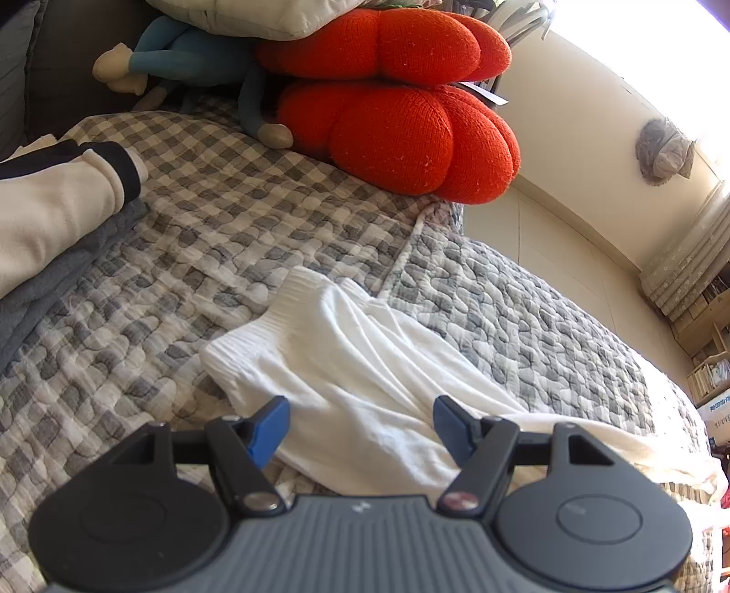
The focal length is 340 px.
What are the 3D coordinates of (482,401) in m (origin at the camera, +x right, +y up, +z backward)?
(0.071, -0.047, -0.186)

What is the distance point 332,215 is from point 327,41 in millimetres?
218

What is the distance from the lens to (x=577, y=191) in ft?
5.730

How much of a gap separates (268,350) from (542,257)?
1543 mm

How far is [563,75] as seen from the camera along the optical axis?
4.399 ft

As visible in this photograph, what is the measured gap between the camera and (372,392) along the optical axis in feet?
0.555

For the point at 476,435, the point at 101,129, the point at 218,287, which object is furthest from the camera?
the point at 101,129

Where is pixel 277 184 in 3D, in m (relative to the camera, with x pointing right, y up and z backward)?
(-0.084, 0.139, -0.322)

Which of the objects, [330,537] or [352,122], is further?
[352,122]

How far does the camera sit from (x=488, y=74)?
1.181 ft

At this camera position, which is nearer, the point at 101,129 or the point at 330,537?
the point at 330,537

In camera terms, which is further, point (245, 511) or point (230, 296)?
point (230, 296)

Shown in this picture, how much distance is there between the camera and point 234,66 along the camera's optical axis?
367 mm

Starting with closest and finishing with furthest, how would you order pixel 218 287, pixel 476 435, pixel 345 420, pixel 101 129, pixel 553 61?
pixel 476 435
pixel 345 420
pixel 218 287
pixel 101 129
pixel 553 61

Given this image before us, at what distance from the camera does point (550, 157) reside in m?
1.702

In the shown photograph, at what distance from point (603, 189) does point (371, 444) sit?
2.332 meters

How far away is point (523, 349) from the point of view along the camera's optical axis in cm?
27.9

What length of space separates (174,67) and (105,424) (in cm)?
41.5

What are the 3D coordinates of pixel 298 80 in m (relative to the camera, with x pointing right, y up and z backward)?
(-0.086, 0.334, -0.384)

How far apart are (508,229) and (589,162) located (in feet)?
3.058

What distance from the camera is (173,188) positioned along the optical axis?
0.917ft

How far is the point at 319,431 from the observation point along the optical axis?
6.09 inches

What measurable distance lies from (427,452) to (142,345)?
0.179m
